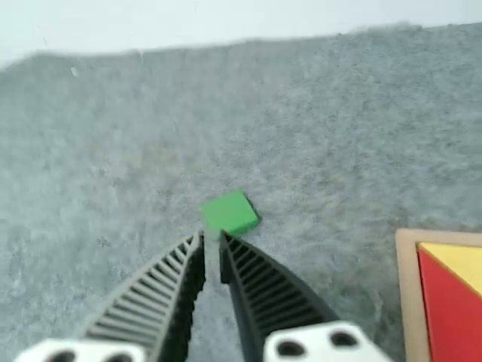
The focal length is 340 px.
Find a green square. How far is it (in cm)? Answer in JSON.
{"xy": [230, 213], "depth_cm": 25.5}
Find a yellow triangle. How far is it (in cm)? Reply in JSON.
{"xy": [461, 259], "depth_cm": 20.7}
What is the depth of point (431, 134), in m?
0.280
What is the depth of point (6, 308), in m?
0.250
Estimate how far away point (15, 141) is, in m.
0.379
